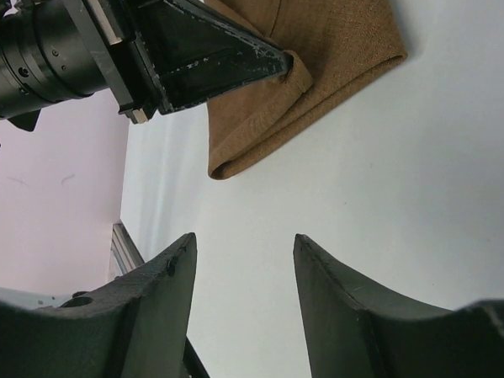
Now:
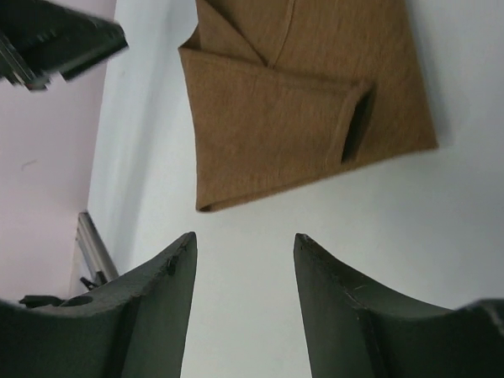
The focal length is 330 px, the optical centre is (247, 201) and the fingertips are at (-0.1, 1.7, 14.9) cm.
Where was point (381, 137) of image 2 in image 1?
[356, 54]
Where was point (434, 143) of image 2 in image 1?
[403, 51]
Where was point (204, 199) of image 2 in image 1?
[215, 161]
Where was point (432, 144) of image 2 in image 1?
[400, 52]
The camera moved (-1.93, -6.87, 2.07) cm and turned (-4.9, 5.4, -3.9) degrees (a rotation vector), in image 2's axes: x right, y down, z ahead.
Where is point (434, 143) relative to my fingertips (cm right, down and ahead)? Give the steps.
In image 1: (403, 51)
Lens distortion: small
With the camera's turn undone = (403, 51) rotated by (4.9, -5.4, 3.9) degrees = (383, 33)
Shift in y = 33 - 143 = -110 px
Pixels from centre = 33 - 201 = -168 px
Depth = (focal length · move down - pixels from centre · move ahead) / shift = (330 · (-6.87) - (-168) · 2.07) / (-110) = (-2267.1 - (-347.76)) / (-110) = -1919.34 / (-110) = 17.4 cm
Right of the camera = (x - centre x) · depth / focal length = (434 - 247) · 17.4 / 330 = 9.9 cm
Down from the camera = (y - centre y) · depth / focal length = (143 - 201) · 17.4 / 330 = -3.1 cm
From the fingertips = (right, down, depth) - fingertips = (9.9, -3.1, 17.4) - (-0.1, 1.7, 14.9) = (10.0, -4.8, 2.5) cm
Would the fingertips close on that exact spot? no
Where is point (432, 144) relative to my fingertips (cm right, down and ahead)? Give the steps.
In image 1: (400, 52)
Lens distortion: small
With the camera's turn undone = (400, 52) rotated by (4.9, -5.4, 3.9) degrees = (380, 33)
Shift in y = 33 - 144 = -111 px
Pixels from centre = 33 - 201 = -168 px
Depth = (focal length · move down - pixels from centre · move ahead) / shift = (330 · (-6.87) - (-168) · 2.07) / (-111) = (-2267.1 - (-347.76)) / (-111) = -1919.34 / (-111) = 17.3 cm
Right of the camera = (x - centre x) · depth / focal length = (432 - 247) · 17.3 / 330 = 9.7 cm
Down from the camera = (y - centre y) · depth / focal length = (144 - 201) · 17.3 / 330 = -3.0 cm
From the fingertips = (right, down, depth) - fingertips = (9.7, -3.0, 17.3) - (-0.1, 1.7, 14.9) = (9.8, -4.7, 2.4) cm
Would the fingertips close on that exact spot? no
